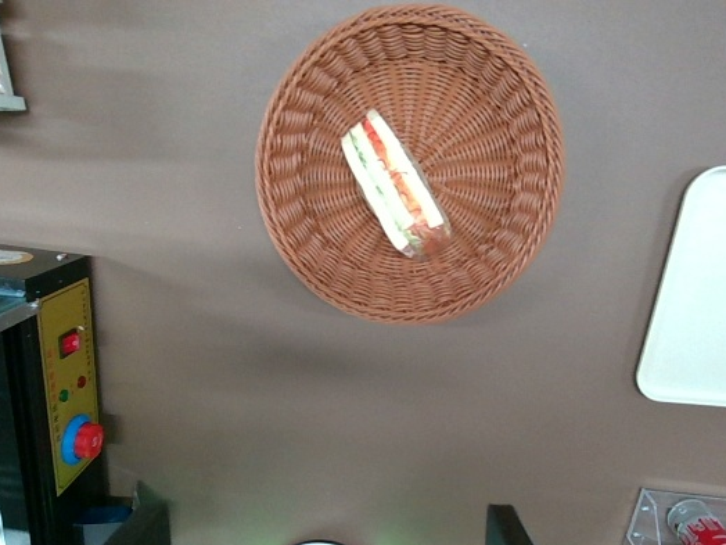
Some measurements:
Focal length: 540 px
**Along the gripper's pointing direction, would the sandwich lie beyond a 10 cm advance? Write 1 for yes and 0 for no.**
1

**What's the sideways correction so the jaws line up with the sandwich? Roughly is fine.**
Close to 4 cm to the right.

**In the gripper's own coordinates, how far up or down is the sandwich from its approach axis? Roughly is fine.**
Jog 14 cm up.

